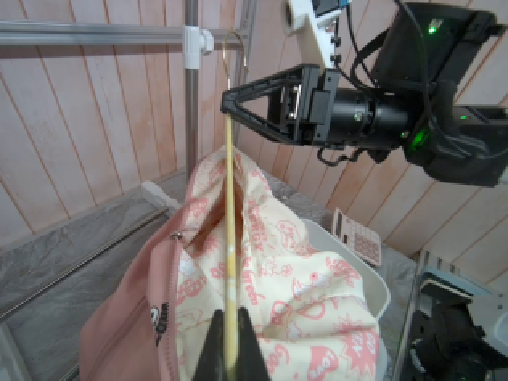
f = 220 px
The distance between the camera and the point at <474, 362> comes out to 34.1 cm.
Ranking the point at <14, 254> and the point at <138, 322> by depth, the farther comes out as the point at <14, 254>.
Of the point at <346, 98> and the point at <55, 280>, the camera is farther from the point at <55, 280>.
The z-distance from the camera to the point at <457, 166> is 22.7 cm.
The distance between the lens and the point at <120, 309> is 26.5 cm.
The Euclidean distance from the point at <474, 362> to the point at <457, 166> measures 30.7 cm.
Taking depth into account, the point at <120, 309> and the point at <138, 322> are 3.6 cm apart.
